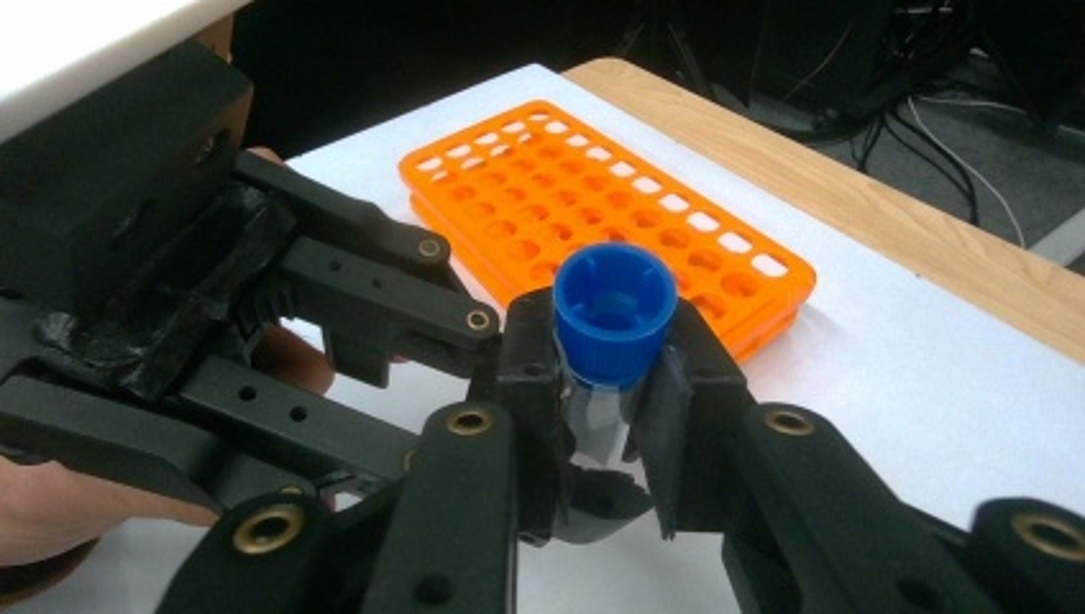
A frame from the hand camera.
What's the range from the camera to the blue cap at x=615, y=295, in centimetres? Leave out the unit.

9.3

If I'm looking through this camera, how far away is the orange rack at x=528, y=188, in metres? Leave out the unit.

0.337

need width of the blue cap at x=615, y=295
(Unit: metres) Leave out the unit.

0.017

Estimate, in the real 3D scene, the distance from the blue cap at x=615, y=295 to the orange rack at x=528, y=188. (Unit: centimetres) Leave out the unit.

25.4

